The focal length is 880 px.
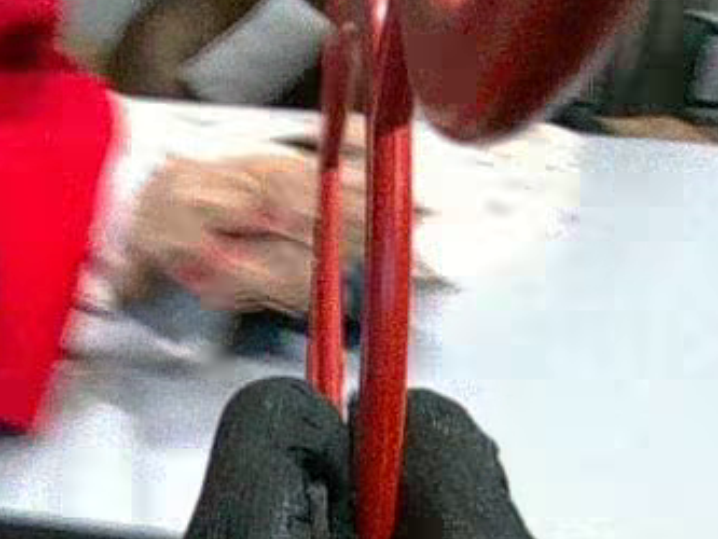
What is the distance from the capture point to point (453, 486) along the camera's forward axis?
2.88 inches

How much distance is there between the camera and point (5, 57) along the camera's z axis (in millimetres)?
495

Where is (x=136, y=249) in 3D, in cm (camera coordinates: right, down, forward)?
(-9.0, -0.8, 34.7)

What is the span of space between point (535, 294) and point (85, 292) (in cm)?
26.0

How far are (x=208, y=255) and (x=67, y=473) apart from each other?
9.8 cm

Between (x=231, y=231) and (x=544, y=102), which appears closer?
(x=544, y=102)

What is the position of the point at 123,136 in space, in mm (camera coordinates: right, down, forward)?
(-130, -72, 475)

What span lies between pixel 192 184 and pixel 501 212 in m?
0.292

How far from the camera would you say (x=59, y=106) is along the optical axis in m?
0.486

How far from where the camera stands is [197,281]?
1.096ft

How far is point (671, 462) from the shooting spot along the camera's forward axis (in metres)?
0.353

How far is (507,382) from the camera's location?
1.323 ft

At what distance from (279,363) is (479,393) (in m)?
0.089

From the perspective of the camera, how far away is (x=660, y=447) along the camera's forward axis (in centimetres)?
36.4

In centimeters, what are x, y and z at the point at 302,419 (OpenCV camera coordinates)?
(-0.5, 1.4, 7.8)

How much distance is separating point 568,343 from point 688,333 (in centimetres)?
7.1

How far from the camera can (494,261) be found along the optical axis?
53.7 cm

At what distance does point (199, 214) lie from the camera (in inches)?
13.65

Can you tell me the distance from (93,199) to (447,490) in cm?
35.4
